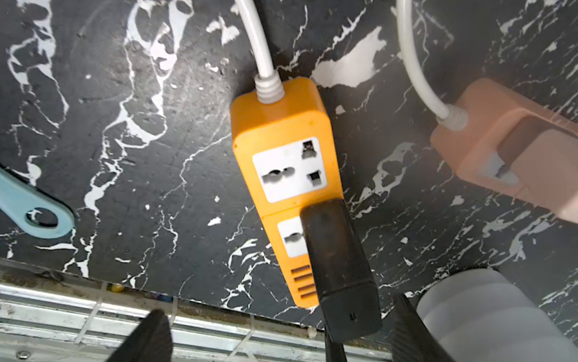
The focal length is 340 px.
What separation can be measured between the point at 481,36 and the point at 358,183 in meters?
0.109

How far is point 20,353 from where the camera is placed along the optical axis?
28.7cm

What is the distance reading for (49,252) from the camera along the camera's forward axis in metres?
0.229

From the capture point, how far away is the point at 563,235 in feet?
1.046

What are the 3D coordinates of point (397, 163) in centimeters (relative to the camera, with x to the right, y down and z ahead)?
(7.3, -1.2, 22.7)

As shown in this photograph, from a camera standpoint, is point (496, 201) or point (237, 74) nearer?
point (237, 74)

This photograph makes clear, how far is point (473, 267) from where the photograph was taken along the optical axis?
329 millimetres

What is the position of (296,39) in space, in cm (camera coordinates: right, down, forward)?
(0.4, -6.6, 16.2)

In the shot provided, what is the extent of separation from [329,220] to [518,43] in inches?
5.56

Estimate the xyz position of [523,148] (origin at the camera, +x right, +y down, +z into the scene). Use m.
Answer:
(0.119, -0.016, 0.171)

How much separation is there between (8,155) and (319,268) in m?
0.173

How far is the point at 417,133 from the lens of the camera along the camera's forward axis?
0.213 meters

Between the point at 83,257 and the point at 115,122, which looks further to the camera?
the point at 83,257

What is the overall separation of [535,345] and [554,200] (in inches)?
6.43

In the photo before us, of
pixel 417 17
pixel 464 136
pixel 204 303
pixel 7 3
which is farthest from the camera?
pixel 204 303

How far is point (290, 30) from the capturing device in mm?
159

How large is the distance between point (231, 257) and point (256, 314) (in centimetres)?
8.4

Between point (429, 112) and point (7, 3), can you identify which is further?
point (429, 112)

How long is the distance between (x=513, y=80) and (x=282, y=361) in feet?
1.108

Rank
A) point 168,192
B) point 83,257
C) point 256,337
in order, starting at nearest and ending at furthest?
point 168,192
point 83,257
point 256,337

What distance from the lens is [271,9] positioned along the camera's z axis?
0.151 metres

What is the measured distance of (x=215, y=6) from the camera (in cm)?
14.6

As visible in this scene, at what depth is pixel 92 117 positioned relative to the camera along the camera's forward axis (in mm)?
172
